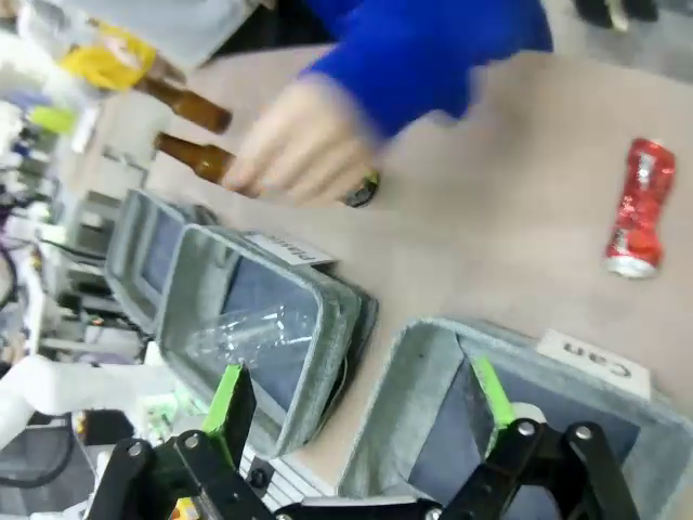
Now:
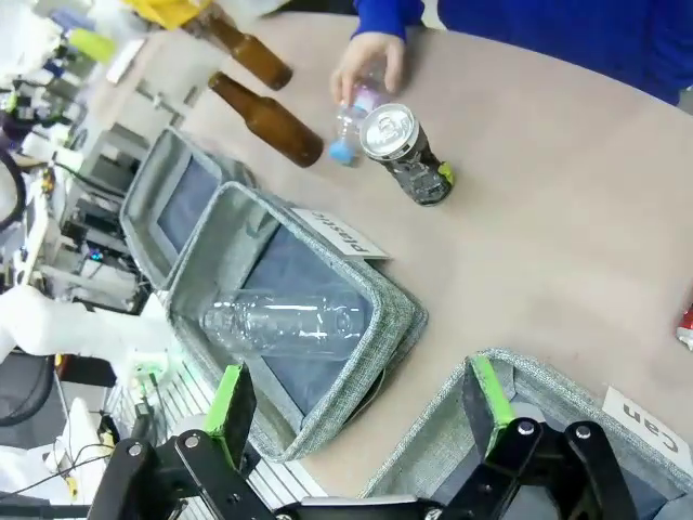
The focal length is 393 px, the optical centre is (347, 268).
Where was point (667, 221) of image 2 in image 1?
[577, 166]
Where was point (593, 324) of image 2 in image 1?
[523, 277]
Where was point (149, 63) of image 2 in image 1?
[109, 127]
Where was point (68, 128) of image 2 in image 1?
[46, 204]
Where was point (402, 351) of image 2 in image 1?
[360, 339]
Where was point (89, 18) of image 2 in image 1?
[44, 95]
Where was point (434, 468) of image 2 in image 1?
[409, 438]
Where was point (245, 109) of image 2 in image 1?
[190, 160]
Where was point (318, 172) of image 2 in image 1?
[266, 199]
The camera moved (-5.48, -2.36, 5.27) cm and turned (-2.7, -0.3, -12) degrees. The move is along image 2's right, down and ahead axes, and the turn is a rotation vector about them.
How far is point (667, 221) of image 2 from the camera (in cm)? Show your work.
Match in image 1: (577, 166)
Lens distortion: too large to triangulate
Depth by eye ≈ 29.1 cm
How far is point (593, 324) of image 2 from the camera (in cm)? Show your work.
Match in image 1: (523, 277)
Lens distortion: too large to triangulate
Depth by eye ≈ 31.3 cm
